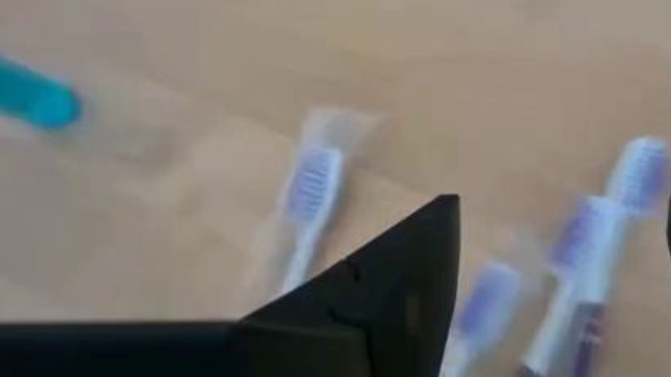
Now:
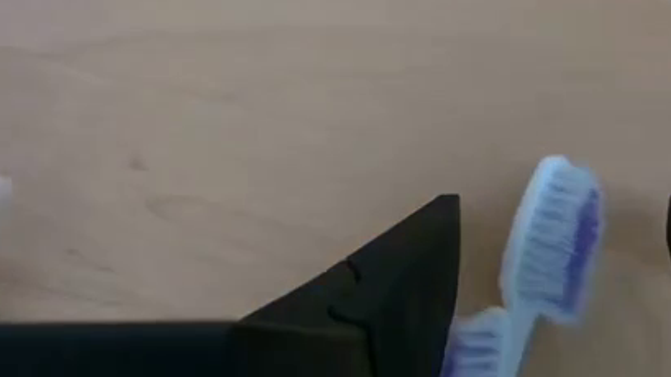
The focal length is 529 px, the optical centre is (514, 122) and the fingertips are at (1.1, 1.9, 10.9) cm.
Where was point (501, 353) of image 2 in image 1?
[603, 234]
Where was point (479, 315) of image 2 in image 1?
[599, 197]
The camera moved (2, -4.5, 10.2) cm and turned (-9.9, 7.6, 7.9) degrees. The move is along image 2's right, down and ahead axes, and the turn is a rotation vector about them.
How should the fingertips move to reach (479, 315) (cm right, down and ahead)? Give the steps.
Match in image 1: (599, 197)
Lens distortion: small
Without the rotation = (599, 197) rotated by (9.9, -7.6, -7.9) degrees = (531, 98)
Parallax in y = 98 - 315 = -217 px
Pixels from centre = 98 - 122 = -24 px
Depth = (focal length * move down - pixels from centre * move ahead) / parallax = (529 * (-4.5) - (-24) * 10.2) / (-217) = (-2380.5 - (-244.8)) / (-217) = -2135.7 / (-217) = 9.8 cm
Right of the camera = (x - centre x) * depth / focal length = (479 - 514) * 9.8 / 529 = -0.6 cm
Down from the camera = (y - centre y) * depth / focal length = (315 - 122) * 9.8 / 529 = 3.6 cm
From the fingertips = (right, down, depth) - fingertips = (-0.6, 3.6, 9.8) - (1.1, 1.9, 10.9) = (-1.7, 1.7, -1.1) cm
Between the fingers? maybe
